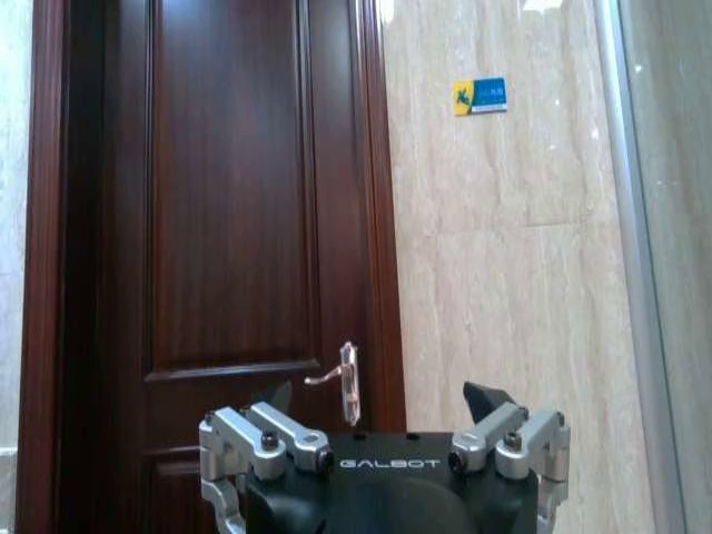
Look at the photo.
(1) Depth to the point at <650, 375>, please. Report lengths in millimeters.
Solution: 735 millimeters
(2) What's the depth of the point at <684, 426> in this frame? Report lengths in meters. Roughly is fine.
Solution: 0.70 meters
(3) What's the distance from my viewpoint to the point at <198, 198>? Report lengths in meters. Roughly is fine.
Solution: 0.93 meters
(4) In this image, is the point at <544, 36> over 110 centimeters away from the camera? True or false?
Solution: false
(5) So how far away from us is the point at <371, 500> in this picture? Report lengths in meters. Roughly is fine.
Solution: 0.11 meters
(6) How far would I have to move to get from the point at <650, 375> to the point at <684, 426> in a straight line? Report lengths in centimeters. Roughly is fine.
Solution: 9 centimeters
